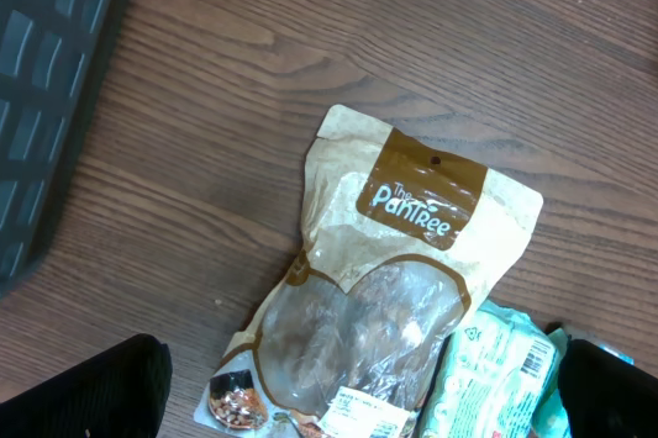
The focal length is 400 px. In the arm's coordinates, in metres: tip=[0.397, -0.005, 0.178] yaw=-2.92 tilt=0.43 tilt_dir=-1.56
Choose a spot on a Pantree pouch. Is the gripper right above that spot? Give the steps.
Pantree pouch: pixel (416, 223)
Spot straight below the gripper: (334, 264)
Error right in the picture ≈ 0.052 m
Error up in the picture ≈ 0.024 m
Picture right, in the arm's axes = (cos(yaw), sin(yaw)) = (cos(-2.92), sin(-2.92)) = (-0.976, -0.220)
Picture up, in the arm's axes = (-sin(yaw), cos(yaw)) = (0.220, -0.976)
Move = error right · picture right + error up · picture up = 0.052 · (-0.976, -0.220) + 0.024 · (0.220, -0.976) = (-0.045, -0.035) m
Target = tip + move = (0.397, -0.005) + (-0.045, -0.035) = (0.352, -0.040) m
Distance to move = √((-0.045)² + (-0.035)²) = 0.057 m
Lined up (within 0.02 m)? 0.057 ≥ 0.02, so no
